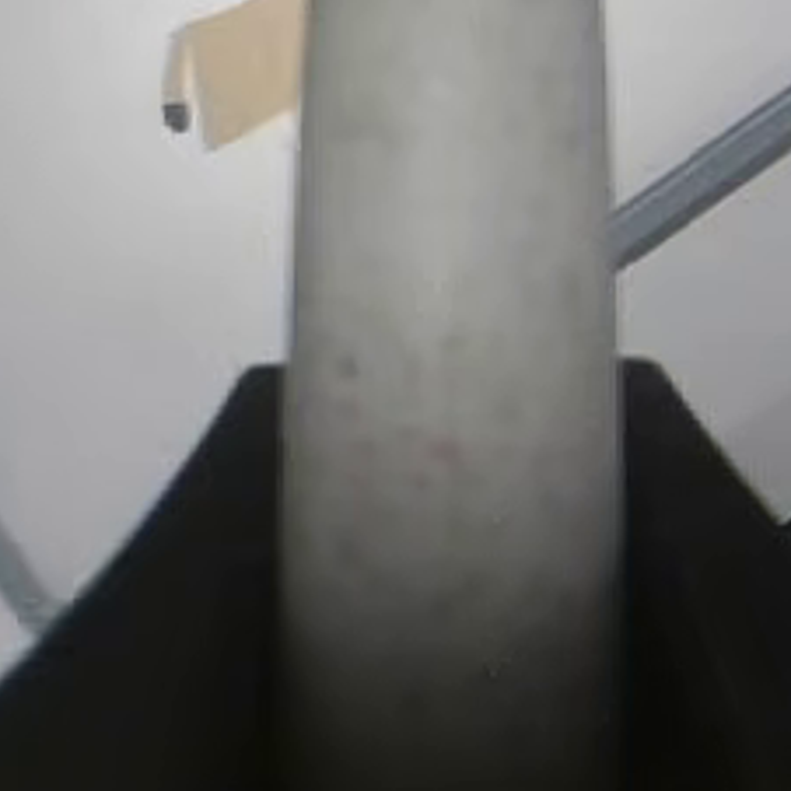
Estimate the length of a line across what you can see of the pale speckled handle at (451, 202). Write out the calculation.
Physical size ≈ 1.7 cm
Edge pixels: (302, 202), (607, 202)
Size in pixels = 607 − 302 = 305 px
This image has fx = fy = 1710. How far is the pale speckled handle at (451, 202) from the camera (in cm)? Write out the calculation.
Depth = focal length × physical size / size in pixels = 1710 × 1.7 / 305 = 9.5 cm
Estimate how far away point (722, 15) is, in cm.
33.4
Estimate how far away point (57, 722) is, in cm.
7.6
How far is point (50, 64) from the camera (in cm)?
34.4
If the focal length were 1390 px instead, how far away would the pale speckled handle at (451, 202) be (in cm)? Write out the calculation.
Depth = focal length × physical size / size in pixels = 1390 × 1.7 / 305 = 7.7 cm
